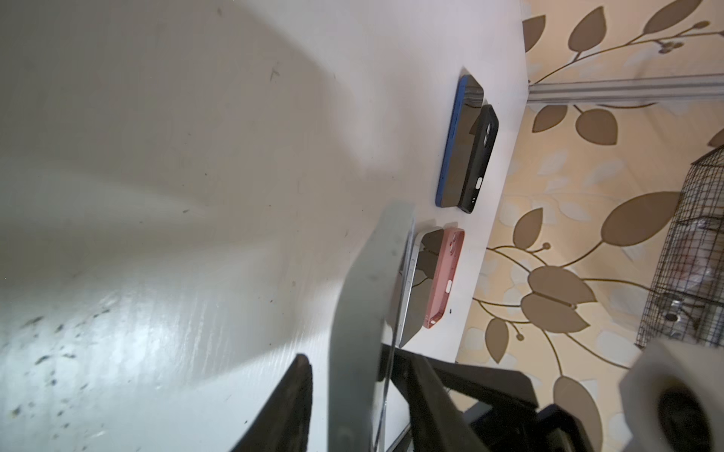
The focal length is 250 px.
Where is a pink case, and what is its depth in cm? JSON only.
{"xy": [453, 236], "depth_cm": 40.9}
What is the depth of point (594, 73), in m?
0.57
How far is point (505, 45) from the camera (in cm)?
40.1
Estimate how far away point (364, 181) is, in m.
0.20
